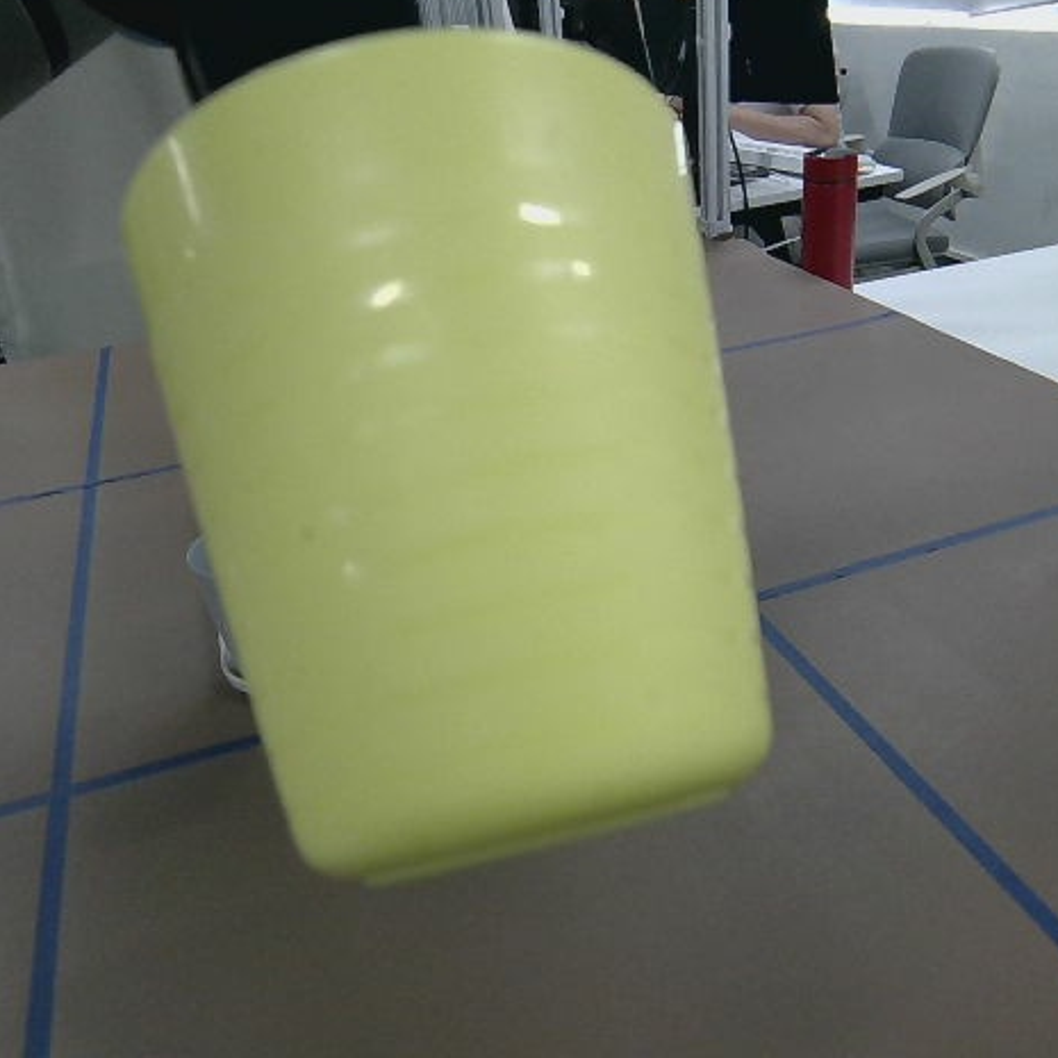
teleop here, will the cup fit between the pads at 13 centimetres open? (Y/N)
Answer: Y.
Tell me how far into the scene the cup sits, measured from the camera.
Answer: About 13.0 centimetres.
